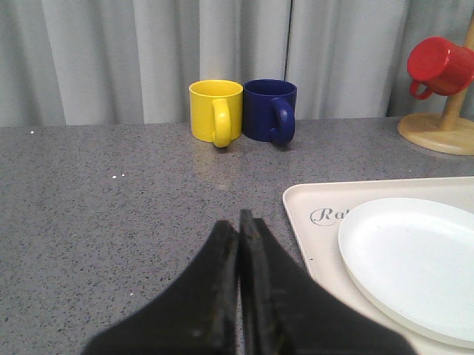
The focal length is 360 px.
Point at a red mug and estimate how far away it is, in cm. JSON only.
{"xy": [440, 64], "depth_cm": 50.6}
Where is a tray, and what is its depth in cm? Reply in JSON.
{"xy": [316, 207], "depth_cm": 44.3}
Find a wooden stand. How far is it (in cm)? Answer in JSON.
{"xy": [445, 133], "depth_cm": 61.0}
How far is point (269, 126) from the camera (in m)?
0.582
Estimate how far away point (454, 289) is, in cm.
33.3
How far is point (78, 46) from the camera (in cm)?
59.5
